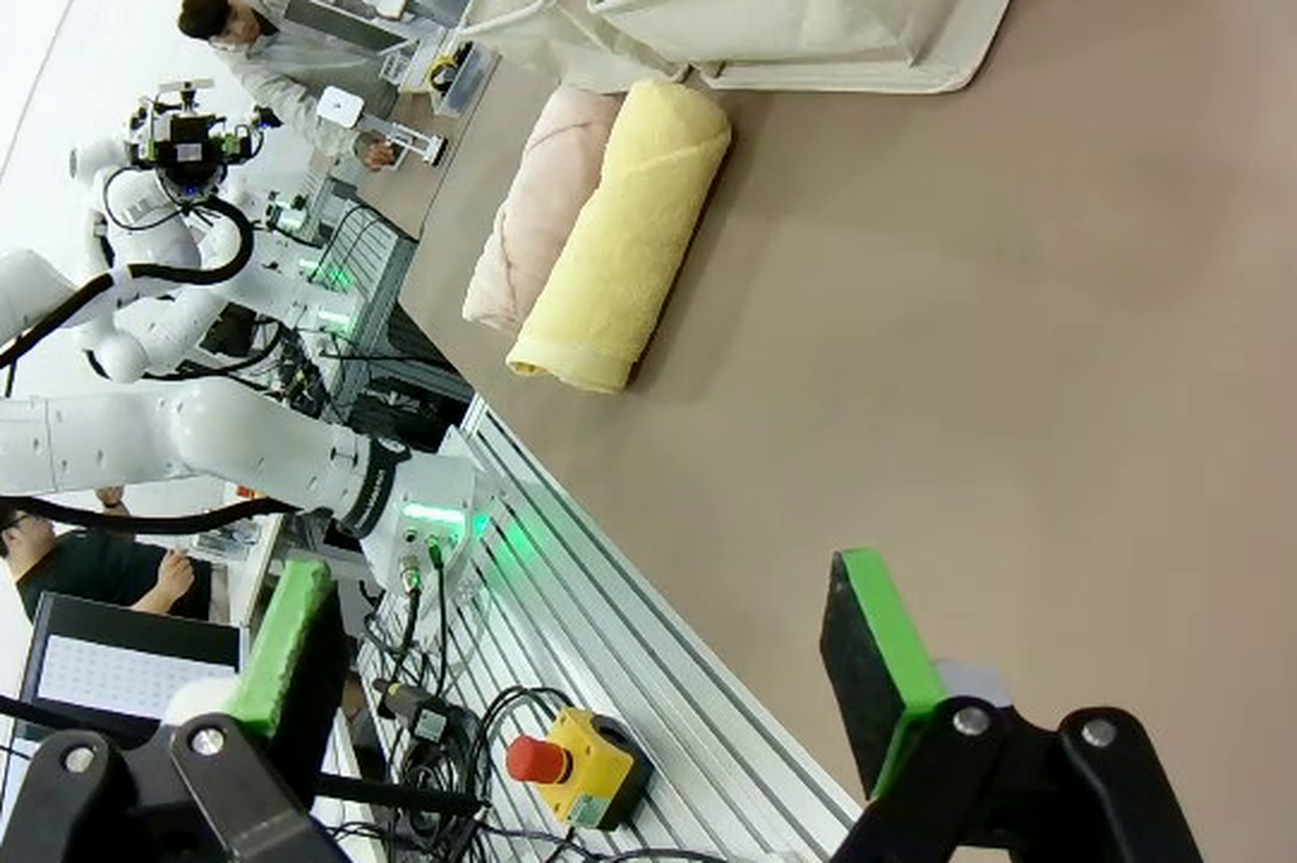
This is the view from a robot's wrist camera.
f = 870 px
How wide do my fingers need to spread to hold the yellow towel near (588, 324)?
[A] 73 millimeters
[B] 50 millimeters
[A] 73 millimeters
Quick question, how long is the yellow towel near (588, 324)?
[A] 209 millimeters
[B] 125 millimeters
[A] 209 millimeters
Give me the depth of the pink towel near (562, 157).
[A] 2308 millimeters
[B] 1268 millimeters
[C] 696 millimeters
[D] 382 millimeters
[C] 696 millimeters
How far does the camera sit from the yellow towel near (588, 324)?
[A] 263 millimeters
[B] 383 millimeters
[C] 559 millimeters
[D] 815 millimeters
[C] 559 millimeters
